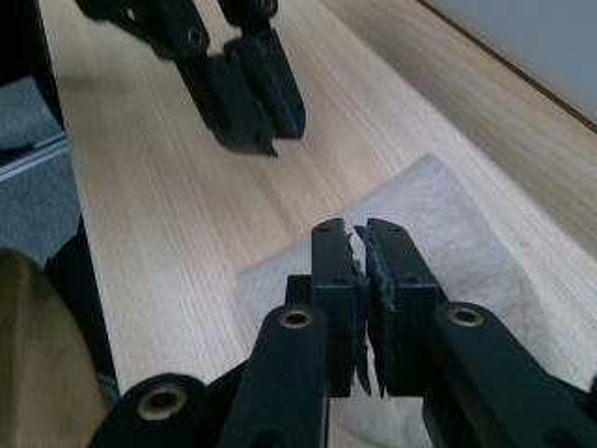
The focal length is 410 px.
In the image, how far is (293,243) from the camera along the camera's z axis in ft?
0.561

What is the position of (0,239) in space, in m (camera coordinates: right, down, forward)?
(-0.809, 0.043, 1.143)

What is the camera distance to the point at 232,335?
0.511 feet

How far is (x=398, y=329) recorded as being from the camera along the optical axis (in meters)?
0.065

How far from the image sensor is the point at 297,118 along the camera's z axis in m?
0.158

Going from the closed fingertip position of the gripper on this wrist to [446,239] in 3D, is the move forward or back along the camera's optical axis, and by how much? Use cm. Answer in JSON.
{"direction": "forward", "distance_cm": 4.5}

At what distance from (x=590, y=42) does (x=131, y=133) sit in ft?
0.719

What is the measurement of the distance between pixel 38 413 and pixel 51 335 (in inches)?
1.75

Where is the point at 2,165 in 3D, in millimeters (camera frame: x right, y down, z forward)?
(-908, -181, 1290)

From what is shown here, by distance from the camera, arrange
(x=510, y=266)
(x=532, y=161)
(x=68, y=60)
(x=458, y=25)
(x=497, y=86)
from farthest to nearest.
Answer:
(x=68, y=60)
(x=458, y=25)
(x=497, y=86)
(x=532, y=161)
(x=510, y=266)

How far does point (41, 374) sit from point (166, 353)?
0.083 metres

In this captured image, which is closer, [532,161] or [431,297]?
[431,297]

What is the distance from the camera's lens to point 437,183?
0.172 metres

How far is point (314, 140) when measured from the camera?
199 millimetres

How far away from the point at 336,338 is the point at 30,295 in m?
0.230

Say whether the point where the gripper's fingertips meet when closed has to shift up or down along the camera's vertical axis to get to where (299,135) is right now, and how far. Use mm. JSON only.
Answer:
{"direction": "up", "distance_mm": 41}

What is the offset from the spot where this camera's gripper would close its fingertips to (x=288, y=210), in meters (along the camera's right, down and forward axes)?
(-0.019, -0.013, 0.069)

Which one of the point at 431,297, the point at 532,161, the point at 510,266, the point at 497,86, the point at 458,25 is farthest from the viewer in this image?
the point at 458,25

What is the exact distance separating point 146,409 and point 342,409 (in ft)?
0.316

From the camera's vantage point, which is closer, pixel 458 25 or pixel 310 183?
pixel 310 183

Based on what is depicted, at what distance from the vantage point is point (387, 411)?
130mm

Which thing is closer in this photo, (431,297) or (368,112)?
(431,297)

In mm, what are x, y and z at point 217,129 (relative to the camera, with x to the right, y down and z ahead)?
(-30, -35, 151)

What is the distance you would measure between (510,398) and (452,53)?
20.8 cm

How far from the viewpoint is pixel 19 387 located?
19.0cm

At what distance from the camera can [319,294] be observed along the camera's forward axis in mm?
66

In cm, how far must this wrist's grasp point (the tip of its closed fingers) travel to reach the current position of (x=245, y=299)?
6.6
